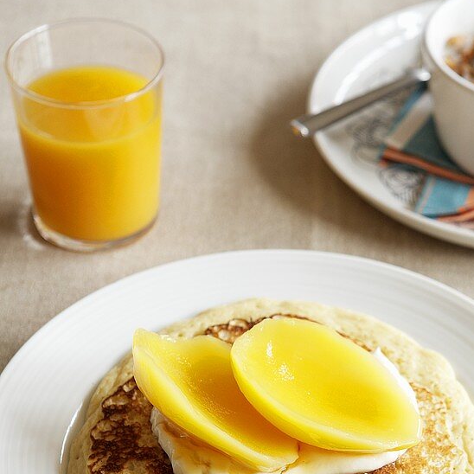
Input: How wide is the drinking glass near (89, 129) where the fingers would close on it?
Output: Somewhere near 72 millimeters.
Input: How wide is the mango slice near (323, 387) where the fingers would close on it?
Output: Somewhere near 45 millimeters.
Input: What's the real length of the mango slice near (323, 387), longest dimension?
Output: My estimate is 85 millimeters.
Input: The spoon near (357, 103) is how far from the camera?
Output: Its depth is about 807 millimeters.
Input: What depth would a depth sensor at the camera report for the drinking glass near (89, 129)?
Output: That's 705 millimeters.
Input: The mango slice near (323, 387) or the glass base near (84, 243), which one's closer?
Output: The mango slice is the nearer one.
Input: Need the glass base near (84, 243)'s length.
Output: Best guess, 59 millimeters.
